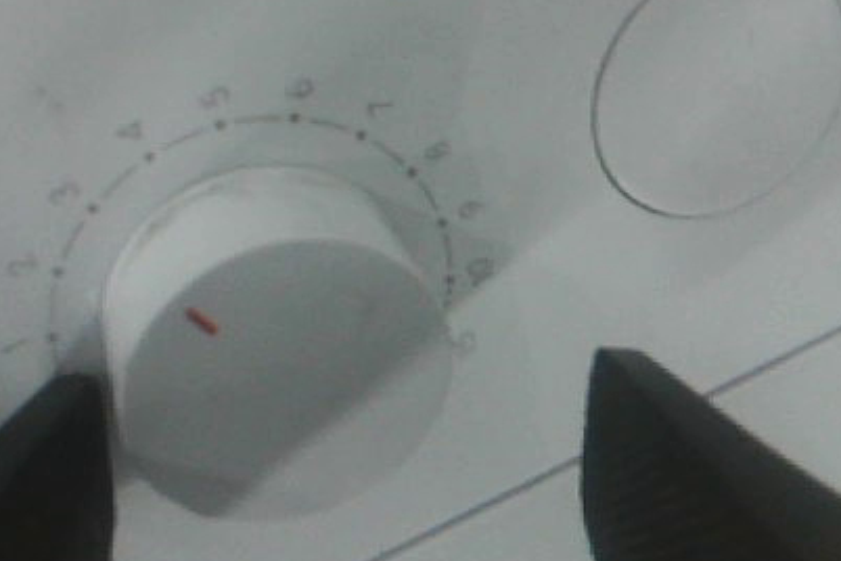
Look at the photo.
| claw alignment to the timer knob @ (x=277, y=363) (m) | left 0.005; up 0.015 |
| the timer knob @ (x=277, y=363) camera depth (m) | 0.107 |
